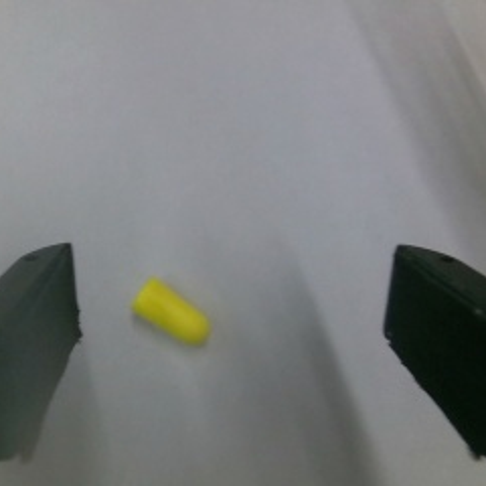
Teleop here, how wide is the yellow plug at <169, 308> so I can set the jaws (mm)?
12 mm

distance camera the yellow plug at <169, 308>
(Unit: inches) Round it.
5 in

